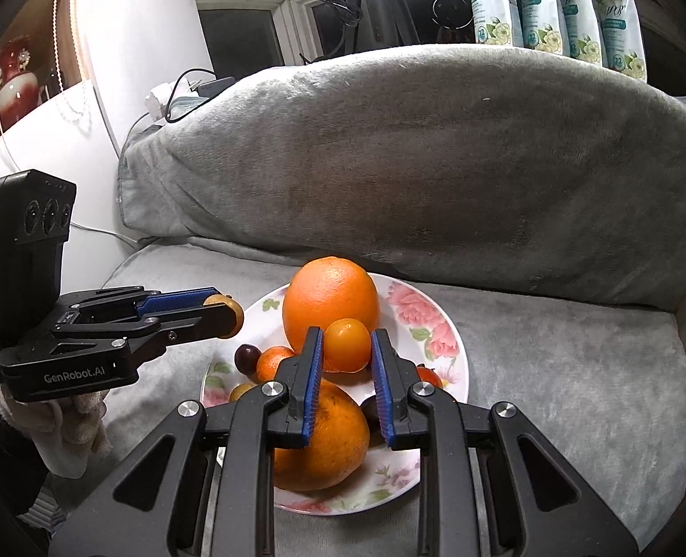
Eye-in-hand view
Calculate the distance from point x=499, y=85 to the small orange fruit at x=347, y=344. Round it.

About 0.17 meters

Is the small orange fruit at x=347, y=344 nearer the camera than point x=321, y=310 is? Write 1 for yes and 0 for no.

1

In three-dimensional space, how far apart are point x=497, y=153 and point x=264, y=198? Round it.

About 0.20 meters

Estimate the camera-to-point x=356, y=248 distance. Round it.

About 0.25 meters

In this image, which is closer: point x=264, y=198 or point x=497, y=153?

Point x=497, y=153

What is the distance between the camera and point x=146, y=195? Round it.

About 0.38 meters

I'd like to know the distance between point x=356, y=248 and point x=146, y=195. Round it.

About 0.40 meters

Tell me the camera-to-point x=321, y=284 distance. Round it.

About 0.16 meters

